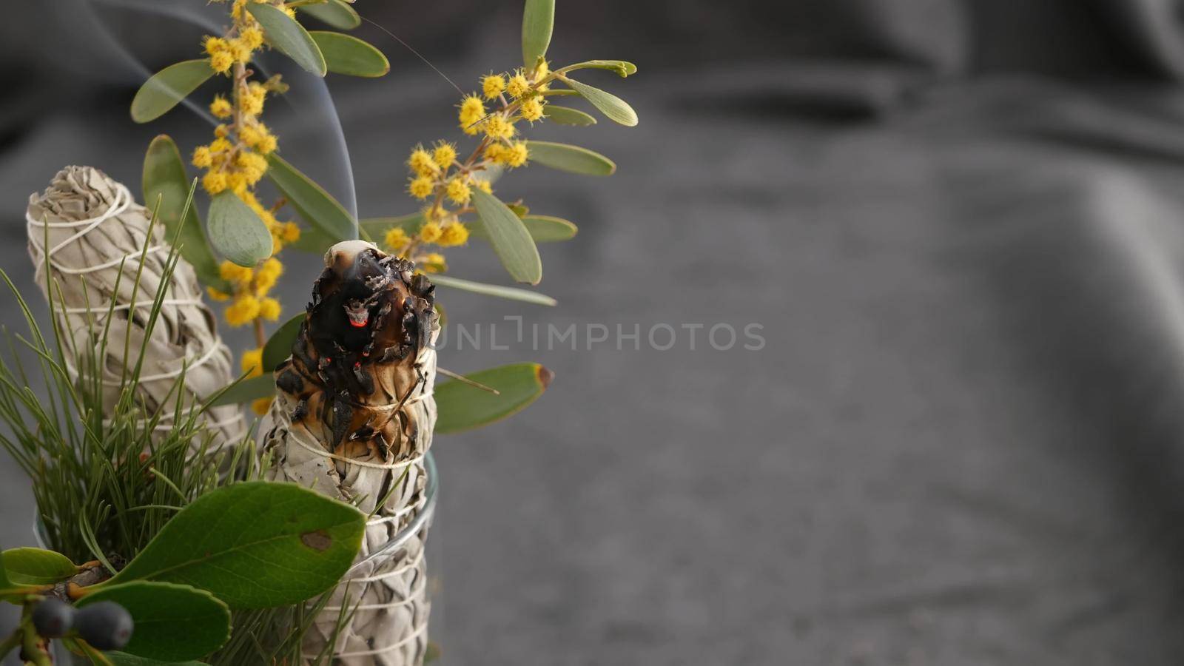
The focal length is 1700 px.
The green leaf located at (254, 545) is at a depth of 344 mm.
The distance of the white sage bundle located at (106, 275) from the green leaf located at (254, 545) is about 97 mm.
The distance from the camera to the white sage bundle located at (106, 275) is 406 mm.
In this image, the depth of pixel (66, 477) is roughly 407 mm.
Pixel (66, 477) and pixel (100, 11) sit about 116 mm from each other.
